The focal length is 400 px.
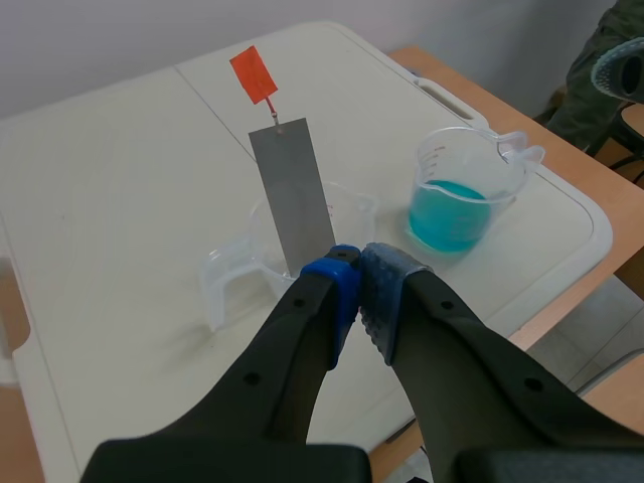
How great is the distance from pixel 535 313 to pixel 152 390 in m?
0.328

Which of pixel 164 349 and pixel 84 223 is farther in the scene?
pixel 84 223

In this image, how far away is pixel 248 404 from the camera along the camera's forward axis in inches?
2.48

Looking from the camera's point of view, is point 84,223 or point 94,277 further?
point 84,223

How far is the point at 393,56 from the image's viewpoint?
3.095 feet

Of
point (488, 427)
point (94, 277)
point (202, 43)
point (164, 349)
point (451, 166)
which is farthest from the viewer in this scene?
point (202, 43)

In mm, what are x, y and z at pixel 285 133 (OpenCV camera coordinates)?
(-29, -86, 292)

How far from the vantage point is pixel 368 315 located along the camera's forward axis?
0.124m

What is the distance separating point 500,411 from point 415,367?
0.034 metres

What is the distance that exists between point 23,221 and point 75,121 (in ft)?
0.534

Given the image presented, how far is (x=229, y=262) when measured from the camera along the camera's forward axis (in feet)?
1.221

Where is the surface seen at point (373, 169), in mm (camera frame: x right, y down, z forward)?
(56, -92, 453)

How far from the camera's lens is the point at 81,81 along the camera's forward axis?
0.611 m

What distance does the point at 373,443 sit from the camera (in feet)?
0.939

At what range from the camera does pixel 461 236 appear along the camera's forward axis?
14.17 inches

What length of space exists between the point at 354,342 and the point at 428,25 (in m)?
0.902

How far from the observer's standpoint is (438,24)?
37.89 inches

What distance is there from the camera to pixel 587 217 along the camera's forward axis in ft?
1.367

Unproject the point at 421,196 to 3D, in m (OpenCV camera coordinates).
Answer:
(0.083, -0.046, 0.345)

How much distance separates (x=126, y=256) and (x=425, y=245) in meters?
0.288

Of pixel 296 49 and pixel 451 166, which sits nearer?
pixel 451 166

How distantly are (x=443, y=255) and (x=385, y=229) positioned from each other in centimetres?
6.1

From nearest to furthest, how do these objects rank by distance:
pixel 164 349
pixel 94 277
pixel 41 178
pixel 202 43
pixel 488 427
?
1. pixel 488 427
2. pixel 164 349
3. pixel 94 277
4. pixel 41 178
5. pixel 202 43
